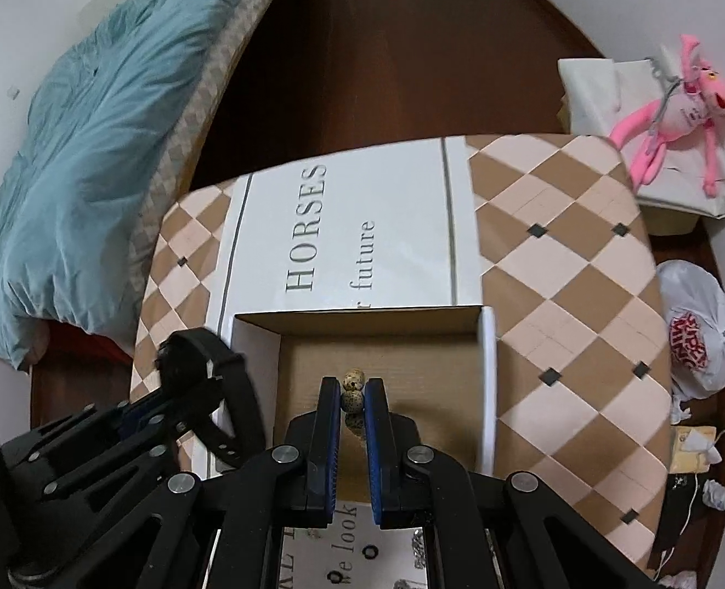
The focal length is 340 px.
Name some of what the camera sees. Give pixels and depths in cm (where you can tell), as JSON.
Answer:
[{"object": "box", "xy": [487, 368], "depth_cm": 17.2}, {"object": "wooden bead bracelet", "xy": [353, 388]}, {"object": "pink plush toy", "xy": [677, 111]}, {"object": "watch", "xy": [205, 368], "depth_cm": 14.5}, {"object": "plastic bag", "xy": [694, 333]}]

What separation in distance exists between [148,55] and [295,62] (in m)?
0.912

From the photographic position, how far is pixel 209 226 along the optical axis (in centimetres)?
37.1

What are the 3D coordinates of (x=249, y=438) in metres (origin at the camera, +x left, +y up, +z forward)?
(0.053, -0.068, 0.143)

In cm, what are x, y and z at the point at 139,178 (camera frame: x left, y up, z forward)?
(35.1, 18.6, 42.8)

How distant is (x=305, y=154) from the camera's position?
38.74 inches

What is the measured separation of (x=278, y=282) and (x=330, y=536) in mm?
235

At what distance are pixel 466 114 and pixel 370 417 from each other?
3.256 feet

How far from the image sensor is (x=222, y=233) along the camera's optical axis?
360 millimetres

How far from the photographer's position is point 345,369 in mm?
268

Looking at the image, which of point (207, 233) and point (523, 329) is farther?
point (207, 233)

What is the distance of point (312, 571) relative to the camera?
0.721 feet

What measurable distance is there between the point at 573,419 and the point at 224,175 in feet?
3.942

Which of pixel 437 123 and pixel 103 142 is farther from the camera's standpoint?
pixel 437 123

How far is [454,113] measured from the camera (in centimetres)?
86.9

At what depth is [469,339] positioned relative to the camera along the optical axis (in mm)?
244

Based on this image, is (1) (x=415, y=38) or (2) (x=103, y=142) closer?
(2) (x=103, y=142)

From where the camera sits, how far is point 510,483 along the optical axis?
0.063m
